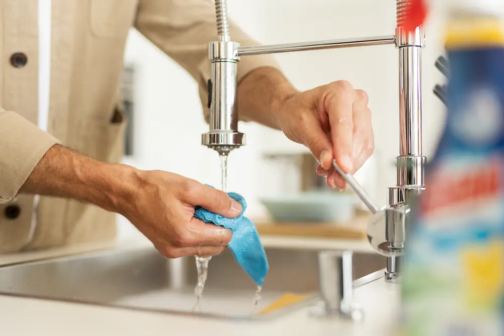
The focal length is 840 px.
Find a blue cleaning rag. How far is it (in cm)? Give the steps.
Pixel: (241, 240)
Opposite edges: (200, 206), (265, 275)
Apparent size = sqrt((265 - 200)^2 + (275 - 206)^2) = 95 px
Physical size ≈ 11.1 cm
Depth = focal length * physical size / apparent size = 840 * 11.1 / 95 = 98.1 cm
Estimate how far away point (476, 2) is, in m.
0.58
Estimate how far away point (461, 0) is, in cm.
58.6
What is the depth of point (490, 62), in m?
0.59
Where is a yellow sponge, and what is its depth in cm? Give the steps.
Pixel: (283, 303)
Opposite edges: (257, 313), (308, 296)
Apparent size = sqrt((308 - 257)^2 + (313 - 296)^2) = 54 px
Physical size ≈ 7.5 cm
Depth = focal length * physical size / apparent size = 840 * 7.5 / 54 = 116.7 cm
